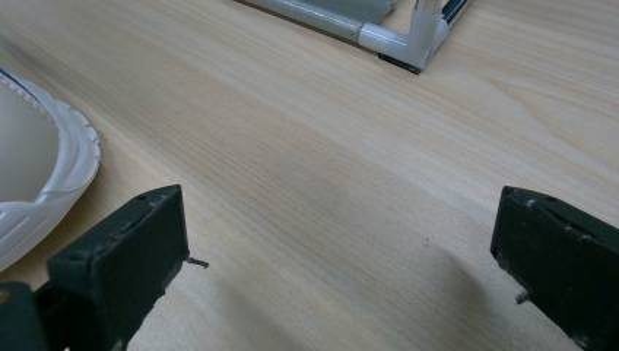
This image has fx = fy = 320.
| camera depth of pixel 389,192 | 12.2 centimeters |
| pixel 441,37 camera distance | 14.9 centimeters |
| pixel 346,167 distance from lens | 12.9 centimeters |
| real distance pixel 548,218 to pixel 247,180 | 9.9 centimeters |
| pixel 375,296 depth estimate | 10.3 centimeters |
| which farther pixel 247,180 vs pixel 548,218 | pixel 247,180 |
